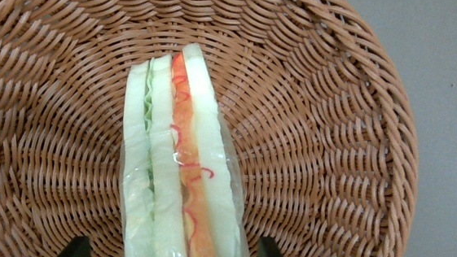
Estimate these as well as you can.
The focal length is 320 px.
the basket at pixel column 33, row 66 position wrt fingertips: left 9 centimeters, up 9 centimeters, forward 6 centimeters
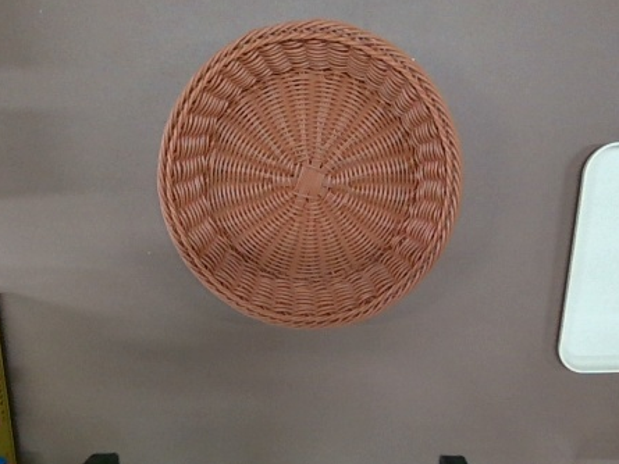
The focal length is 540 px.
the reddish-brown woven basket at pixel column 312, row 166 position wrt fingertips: right 0 centimeters, up 11 centimeters, forward 42 centimeters
